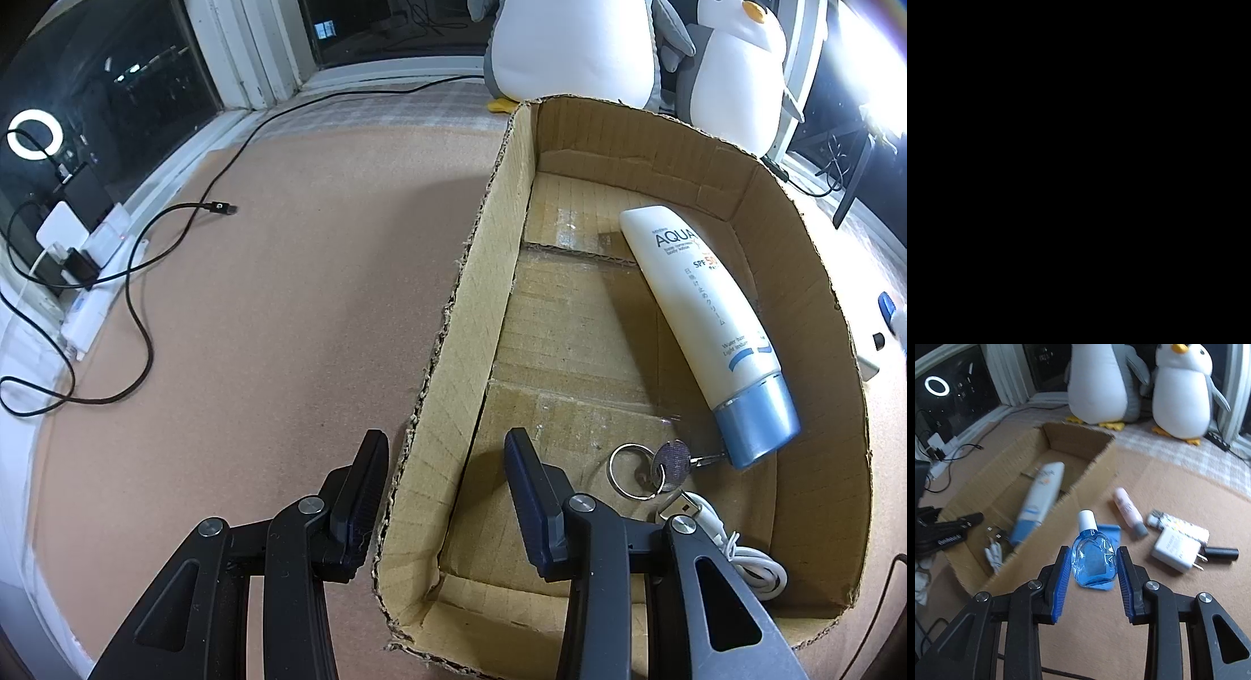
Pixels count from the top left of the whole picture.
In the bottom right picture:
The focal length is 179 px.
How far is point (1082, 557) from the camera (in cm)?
11.3
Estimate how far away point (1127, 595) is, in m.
0.08
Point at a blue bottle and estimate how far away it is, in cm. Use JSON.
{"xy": [1094, 559], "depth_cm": 11.1}
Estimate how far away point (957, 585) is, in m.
0.20
